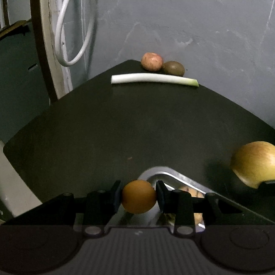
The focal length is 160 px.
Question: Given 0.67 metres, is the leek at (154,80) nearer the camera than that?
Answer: Yep

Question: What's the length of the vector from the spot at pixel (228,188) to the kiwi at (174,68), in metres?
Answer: 0.343 metres

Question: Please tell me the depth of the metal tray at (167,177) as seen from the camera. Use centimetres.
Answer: 22.6 centimetres

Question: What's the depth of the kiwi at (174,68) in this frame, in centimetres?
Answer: 41.3 centimetres

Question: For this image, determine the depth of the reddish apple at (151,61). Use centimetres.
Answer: 42.4 centimetres

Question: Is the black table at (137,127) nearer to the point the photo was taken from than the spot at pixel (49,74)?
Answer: Yep

